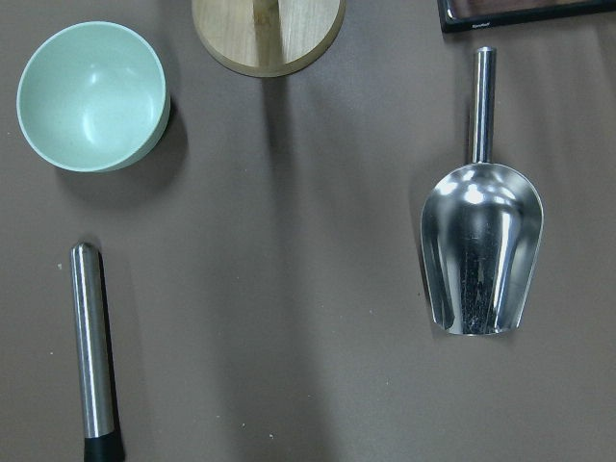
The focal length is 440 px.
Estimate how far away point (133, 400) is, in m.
0.41
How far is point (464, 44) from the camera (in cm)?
41.3
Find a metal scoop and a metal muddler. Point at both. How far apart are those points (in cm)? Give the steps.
Metal scoop: at (482, 216), depth ≈ 36.3 cm
Metal muddler: at (103, 443), depth ≈ 38.6 cm
Difference in the image plane ≈ 37.6 cm
Depth difference = 38.6 - 36.3 = 2.3 cm
Straight-line distance = √(difference in the image plane² + depth difference²) = √(37.6² + 2.3²) = 37.7 cm
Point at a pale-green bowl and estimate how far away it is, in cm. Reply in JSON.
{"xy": [92, 93], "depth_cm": 42.8}
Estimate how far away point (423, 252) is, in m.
0.37
